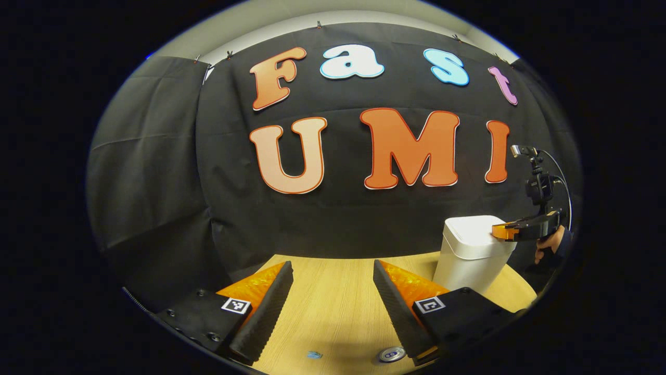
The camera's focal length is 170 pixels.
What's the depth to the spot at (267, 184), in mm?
623mm.
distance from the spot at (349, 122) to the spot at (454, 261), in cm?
54cm.
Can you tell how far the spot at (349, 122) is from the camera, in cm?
50cm.
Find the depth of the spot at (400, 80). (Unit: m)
0.41m.
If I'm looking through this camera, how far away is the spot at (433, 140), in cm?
45cm.
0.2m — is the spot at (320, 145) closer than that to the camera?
No.
